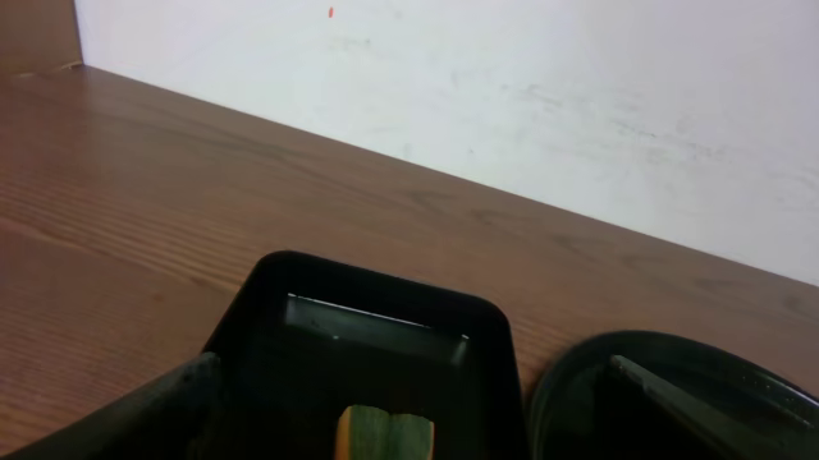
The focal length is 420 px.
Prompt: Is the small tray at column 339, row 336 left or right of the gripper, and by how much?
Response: 2.1 inches left

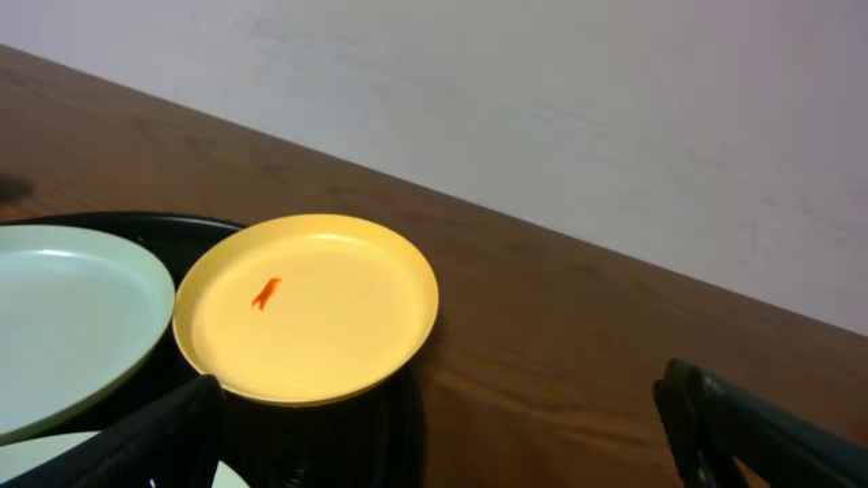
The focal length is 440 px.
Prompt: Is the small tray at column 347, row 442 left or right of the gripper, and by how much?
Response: 2.0 inches left

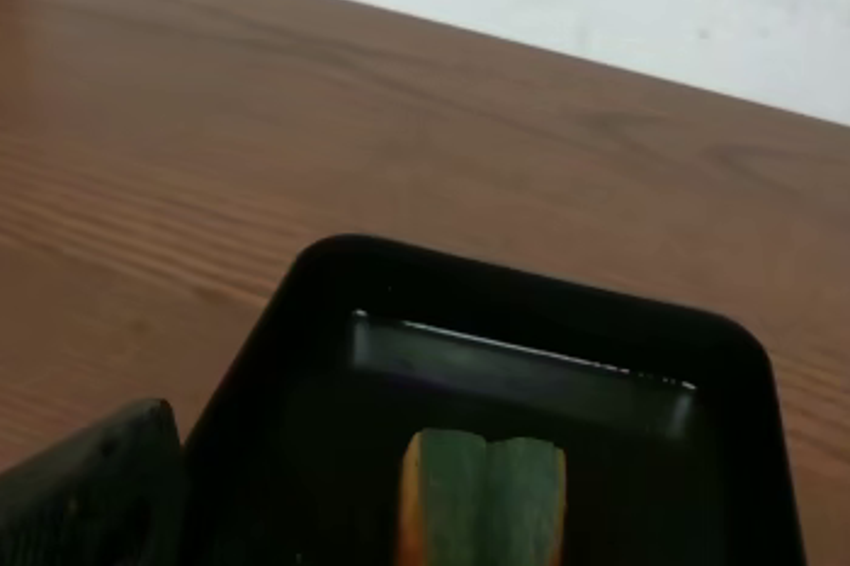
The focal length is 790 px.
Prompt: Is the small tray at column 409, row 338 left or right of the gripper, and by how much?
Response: 2.1 inches left

